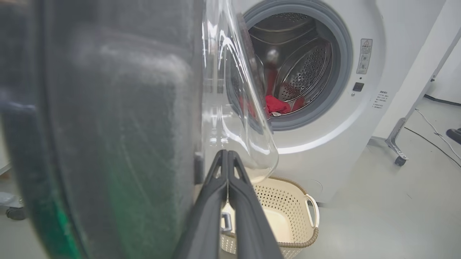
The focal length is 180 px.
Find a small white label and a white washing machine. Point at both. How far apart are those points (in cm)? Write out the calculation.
Small white label: at (367, 41), depth ≈ 37.1 cm
White washing machine: at (353, 48), depth ≈ 38.7 cm
Offset across the image ≈ 2.4 cm
Depth offset = 38.7 − 37.1 = 1.6 cm
Total distance = √(offset across the image² + depth offset²) = √(2.4² + 1.6²) = 2.9 cm
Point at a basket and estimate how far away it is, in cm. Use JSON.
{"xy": [283, 197], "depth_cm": 55.1}
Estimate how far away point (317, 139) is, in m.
0.511
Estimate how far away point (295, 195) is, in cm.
52.0
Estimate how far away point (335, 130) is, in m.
0.488
